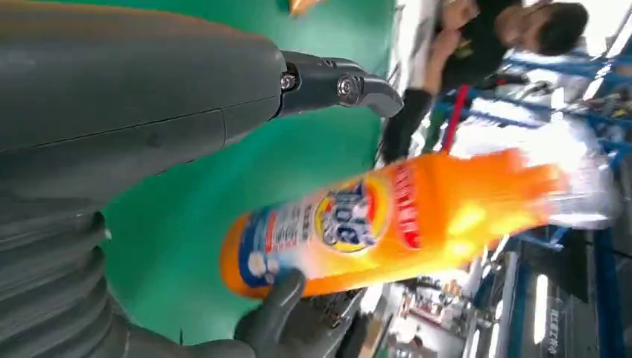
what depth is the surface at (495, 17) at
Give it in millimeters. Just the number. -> 1062
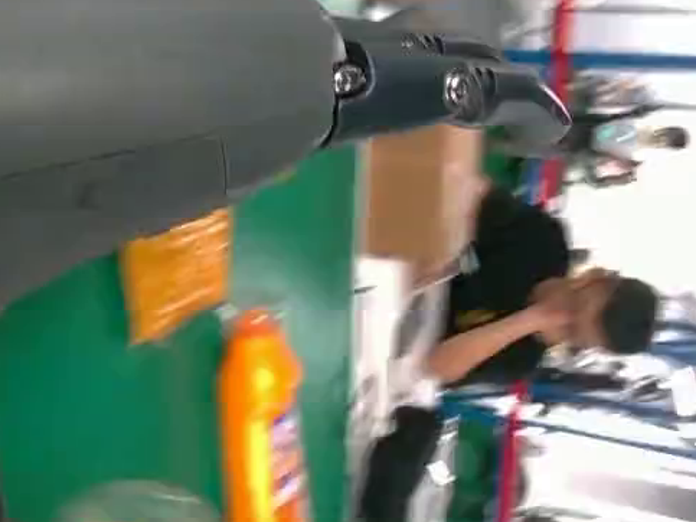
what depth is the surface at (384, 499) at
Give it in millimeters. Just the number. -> 953
